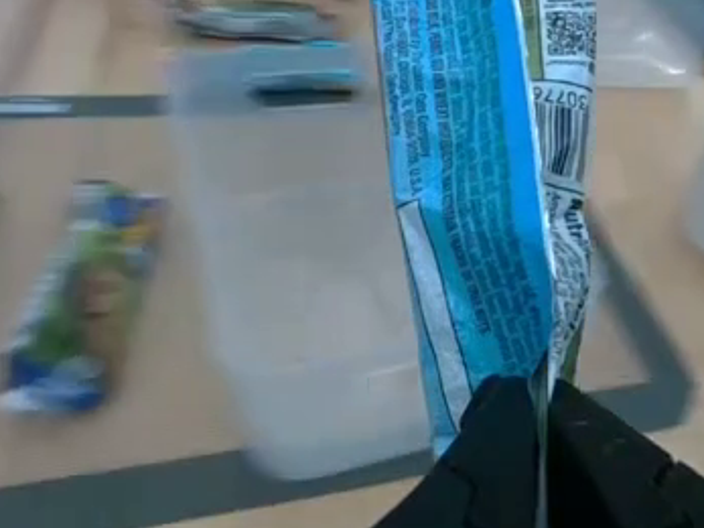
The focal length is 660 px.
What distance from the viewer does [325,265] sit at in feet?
1.128

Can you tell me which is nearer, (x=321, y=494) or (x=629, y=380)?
(x=321, y=494)

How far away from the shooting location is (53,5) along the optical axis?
21.44 inches

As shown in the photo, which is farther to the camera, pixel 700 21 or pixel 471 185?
pixel 700 21

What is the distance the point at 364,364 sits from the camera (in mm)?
297

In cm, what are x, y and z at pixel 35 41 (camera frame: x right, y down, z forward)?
(-21.2, -15.1, 50.1)

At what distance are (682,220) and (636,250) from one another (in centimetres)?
4.6

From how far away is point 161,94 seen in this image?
460 mm

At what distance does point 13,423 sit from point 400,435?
5.84 inches

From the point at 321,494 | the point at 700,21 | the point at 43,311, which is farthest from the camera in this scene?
the point at 700,21

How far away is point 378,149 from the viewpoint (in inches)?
16.37

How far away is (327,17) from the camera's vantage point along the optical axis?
53.8 centimetres

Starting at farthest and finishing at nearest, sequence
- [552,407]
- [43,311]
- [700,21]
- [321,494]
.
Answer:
[700,21], [43,311], [321,494], [552,407]

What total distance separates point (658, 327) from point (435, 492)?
29.1 centimetres

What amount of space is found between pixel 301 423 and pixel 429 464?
55mm

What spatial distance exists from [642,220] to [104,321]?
0.970ft

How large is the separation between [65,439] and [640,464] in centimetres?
24.9

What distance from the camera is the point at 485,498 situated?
0.206 feet

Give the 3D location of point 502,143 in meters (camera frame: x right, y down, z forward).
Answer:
(0.024, -0.019, 0.104)

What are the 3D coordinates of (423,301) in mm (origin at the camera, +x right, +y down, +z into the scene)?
(12, 6, 108)

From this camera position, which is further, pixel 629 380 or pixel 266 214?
pixel 266 214

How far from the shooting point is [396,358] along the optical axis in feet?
0.982

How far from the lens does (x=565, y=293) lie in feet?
0.329
